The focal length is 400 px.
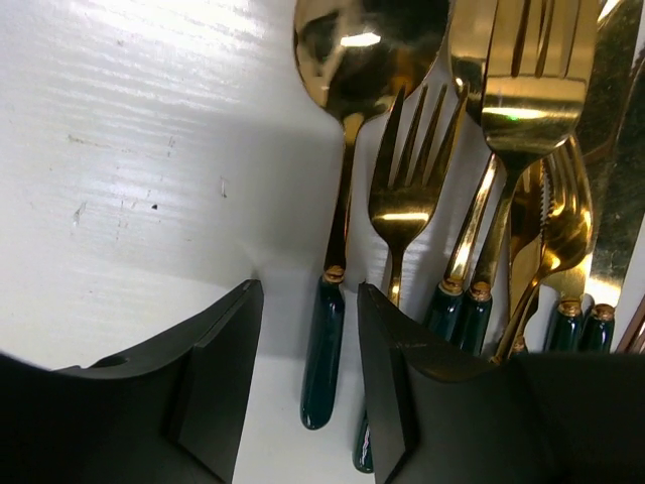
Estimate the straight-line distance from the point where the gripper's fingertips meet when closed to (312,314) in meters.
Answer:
0.014

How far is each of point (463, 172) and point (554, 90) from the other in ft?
0.116

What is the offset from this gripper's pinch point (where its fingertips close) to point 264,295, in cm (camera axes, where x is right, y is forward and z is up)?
(-1.6, 0.3, -0.3)

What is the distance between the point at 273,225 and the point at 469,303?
76mm

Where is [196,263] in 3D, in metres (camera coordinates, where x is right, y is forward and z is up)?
(-0.046, 0.144, -0.007)

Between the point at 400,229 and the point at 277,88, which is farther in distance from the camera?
the point at 400,229

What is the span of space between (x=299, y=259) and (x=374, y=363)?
5.6cm

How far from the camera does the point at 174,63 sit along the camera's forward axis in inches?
4.31

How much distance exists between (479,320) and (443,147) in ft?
0.217

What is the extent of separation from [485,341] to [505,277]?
0.033m

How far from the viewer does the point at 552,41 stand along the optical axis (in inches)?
3.87

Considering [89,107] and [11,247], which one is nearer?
[89,107]

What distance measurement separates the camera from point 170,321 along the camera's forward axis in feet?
0.517

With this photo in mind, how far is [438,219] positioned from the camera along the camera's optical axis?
0.138m

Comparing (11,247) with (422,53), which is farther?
(11,247)

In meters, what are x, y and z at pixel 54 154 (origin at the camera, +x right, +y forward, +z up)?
(-0.083, 0.122, 0.028)

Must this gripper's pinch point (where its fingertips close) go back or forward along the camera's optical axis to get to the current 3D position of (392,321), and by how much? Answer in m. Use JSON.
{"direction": "back", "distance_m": 0.048}

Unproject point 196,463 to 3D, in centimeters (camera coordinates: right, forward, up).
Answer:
(-2.5, 7.7, -4.3)

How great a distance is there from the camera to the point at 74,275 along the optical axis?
0.145 metres

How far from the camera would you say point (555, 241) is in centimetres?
14.0

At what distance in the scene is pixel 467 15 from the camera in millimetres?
101

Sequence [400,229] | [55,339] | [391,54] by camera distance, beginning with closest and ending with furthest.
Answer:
[391,54] → [400,229] → [55,339]

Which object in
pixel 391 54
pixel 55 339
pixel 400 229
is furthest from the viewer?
pixel 55 339

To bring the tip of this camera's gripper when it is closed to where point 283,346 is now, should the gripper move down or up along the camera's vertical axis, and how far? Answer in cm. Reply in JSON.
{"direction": "down", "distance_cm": 2.6}

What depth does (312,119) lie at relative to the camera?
0.119 meters

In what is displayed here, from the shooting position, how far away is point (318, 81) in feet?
0.360

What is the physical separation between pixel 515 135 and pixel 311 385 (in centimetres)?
11.7
